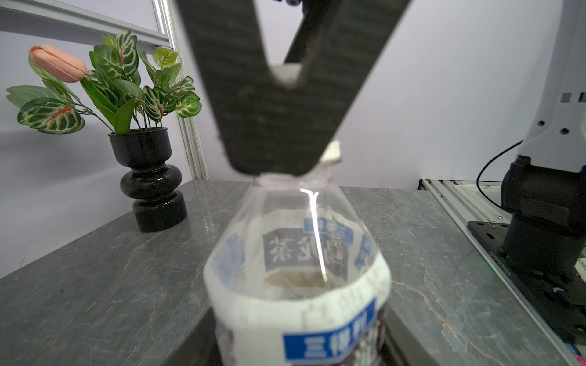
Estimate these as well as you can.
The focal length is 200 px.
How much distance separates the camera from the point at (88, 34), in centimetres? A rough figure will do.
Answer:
I'd say 43 centimetres.
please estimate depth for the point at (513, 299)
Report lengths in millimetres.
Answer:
The depth is 233 millimetres.
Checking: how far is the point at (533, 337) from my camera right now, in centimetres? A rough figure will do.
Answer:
Roughly 20 centimetres from the viewpoint.
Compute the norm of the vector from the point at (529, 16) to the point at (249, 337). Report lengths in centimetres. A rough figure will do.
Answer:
About 72 centimetres, straight-line.
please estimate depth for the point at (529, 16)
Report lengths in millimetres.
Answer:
The point at (529, 16) sits about 429 millimetres away.
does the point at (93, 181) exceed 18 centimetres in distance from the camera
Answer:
yes
